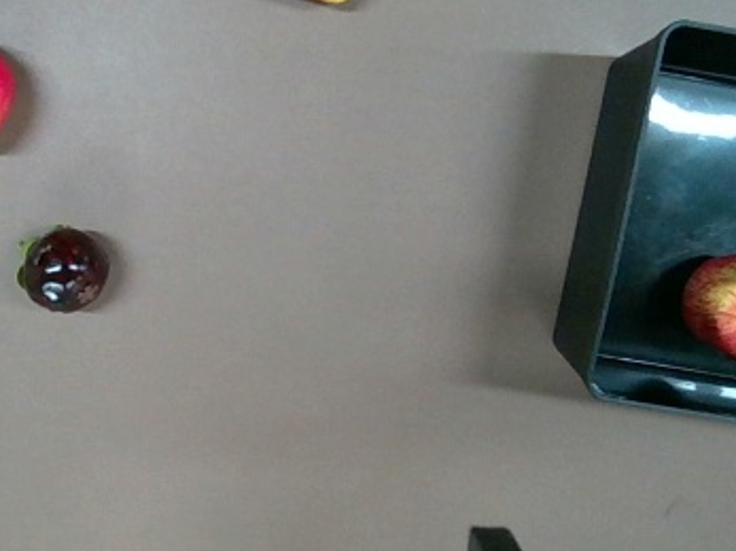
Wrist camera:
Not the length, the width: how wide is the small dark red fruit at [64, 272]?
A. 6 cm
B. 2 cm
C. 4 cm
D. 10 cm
A.
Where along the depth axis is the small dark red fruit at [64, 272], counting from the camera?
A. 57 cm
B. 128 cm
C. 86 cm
A.
